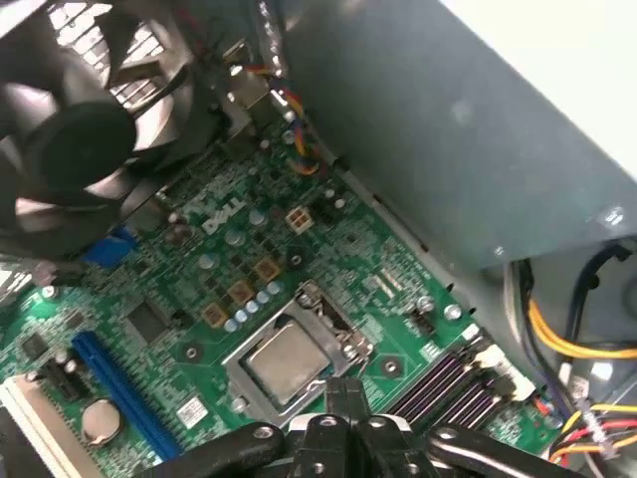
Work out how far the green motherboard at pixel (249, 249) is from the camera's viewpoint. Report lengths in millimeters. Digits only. 218
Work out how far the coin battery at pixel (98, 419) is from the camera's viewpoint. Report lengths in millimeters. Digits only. 203
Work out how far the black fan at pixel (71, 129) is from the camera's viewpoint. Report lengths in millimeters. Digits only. 115
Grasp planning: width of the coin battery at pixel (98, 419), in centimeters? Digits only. 2.2
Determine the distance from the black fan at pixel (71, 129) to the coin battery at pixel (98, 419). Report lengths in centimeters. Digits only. 15.9
